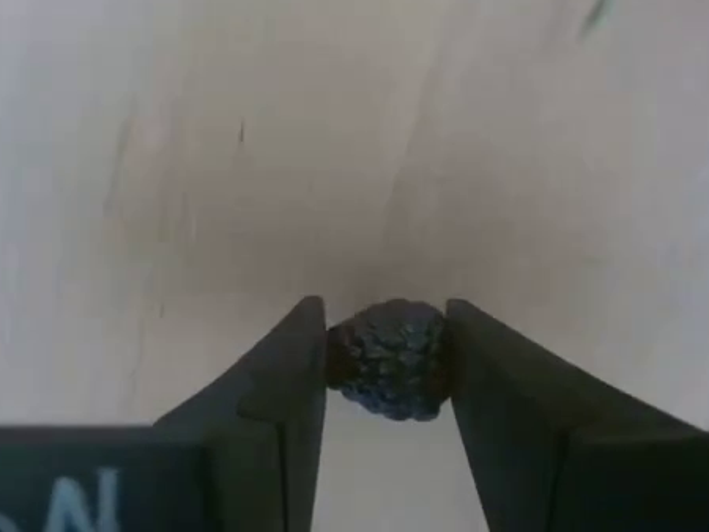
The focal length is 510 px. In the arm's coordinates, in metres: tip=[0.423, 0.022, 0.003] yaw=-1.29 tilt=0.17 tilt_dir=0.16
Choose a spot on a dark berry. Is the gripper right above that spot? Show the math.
Dark berry: at (388, 361)
Going straight down, the gripper lands at: (378, 333)
Gap right in the picture ≈ 0.001 m
Gap up in the picture ≈ -0.001 m
Picture right, in the arm's axes = (cos(yaw), sin(yaw)) = (cos(-1.29), sin(-1.29)) = (0.277, -0.961)
Picture up, in the arm's axes = (-sin(yaw), cos(yaw)) = (0.961, 0.277)
Move = gap right × picture right + gap up × picture up = 0.001 × (0.277, -0.961) + (-0.001) × (0.961, 0.277) = (-0.001, -0.001) m
Target = tip + move = (0.423, 0.022) + (-0.001, -0.001) = (0.422, 0.021) m
Length of the move = √((-0.001)² + (-0.001)²) = 0.001 m
Lined up (within 0.02 m)? 0.001 < 0.02, so yes
